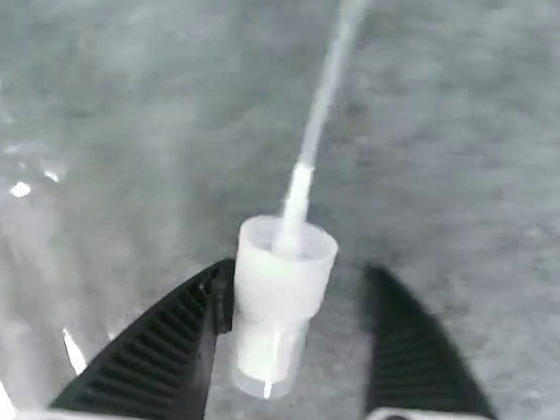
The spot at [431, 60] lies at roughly 0.103 m from the camera.
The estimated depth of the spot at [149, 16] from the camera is 0.104 m.
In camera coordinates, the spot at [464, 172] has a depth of 0.111 m.
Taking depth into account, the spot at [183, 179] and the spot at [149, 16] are 0.038 m apart.
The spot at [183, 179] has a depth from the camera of 0.115 m.
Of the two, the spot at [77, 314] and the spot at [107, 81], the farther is the spot at [77, 314].
